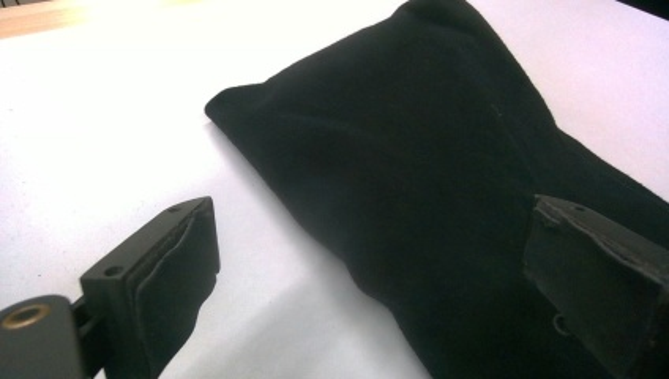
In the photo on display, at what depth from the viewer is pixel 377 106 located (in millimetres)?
207

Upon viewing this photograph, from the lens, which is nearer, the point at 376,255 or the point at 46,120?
the point at 376,255

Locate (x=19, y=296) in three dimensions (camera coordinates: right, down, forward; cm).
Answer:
(-12.2, 4.1, 13.2)

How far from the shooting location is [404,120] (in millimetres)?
203

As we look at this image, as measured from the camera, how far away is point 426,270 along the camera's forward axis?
0.15m

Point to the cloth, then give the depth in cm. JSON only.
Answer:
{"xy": [411, 142], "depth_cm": 19.6}

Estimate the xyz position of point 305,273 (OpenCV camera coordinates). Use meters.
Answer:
(-0.013, 0.037, 0.149)

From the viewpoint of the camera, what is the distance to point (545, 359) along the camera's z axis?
123 mm

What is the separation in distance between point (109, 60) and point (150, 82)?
4.0 centimetres

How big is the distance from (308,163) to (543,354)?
12.9cm

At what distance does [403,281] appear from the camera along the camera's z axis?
0.14 meters

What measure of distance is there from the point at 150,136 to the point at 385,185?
13.3cm

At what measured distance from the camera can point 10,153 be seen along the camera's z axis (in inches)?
6.84

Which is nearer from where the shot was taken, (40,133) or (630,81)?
(40,133)

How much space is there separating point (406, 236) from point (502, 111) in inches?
4.58

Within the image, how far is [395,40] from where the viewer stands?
0.23 meters

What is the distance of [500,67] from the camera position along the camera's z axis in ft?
0.77

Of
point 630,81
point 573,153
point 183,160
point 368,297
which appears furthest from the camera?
point 630,81
